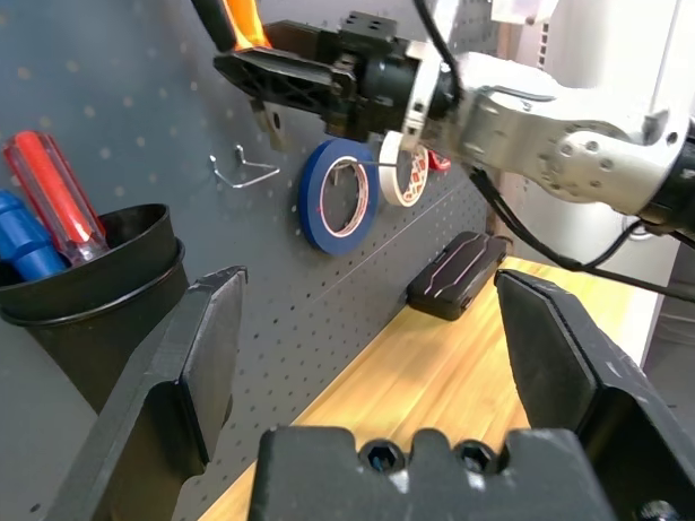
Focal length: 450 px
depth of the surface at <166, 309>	20.3 cm
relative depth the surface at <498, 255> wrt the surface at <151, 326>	50.4 cm
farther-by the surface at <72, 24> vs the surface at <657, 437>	16.8 cm
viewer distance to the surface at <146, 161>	28.7 cm
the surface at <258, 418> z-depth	43.9 cm
